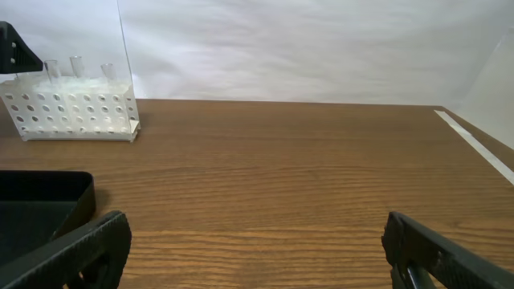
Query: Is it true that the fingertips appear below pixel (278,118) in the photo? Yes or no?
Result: Yes.
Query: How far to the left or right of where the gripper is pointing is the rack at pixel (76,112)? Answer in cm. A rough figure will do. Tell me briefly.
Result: About 31cm left.
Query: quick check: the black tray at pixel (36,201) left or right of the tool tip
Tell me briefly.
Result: Left, that's it.
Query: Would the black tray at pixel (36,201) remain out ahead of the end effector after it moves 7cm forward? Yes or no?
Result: yes
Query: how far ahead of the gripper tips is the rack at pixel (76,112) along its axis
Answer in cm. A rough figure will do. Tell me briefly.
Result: Close to 30cm.
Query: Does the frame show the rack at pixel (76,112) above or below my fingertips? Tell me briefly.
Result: The rack at pixel (76,112) appears above the fingertips in the frame.
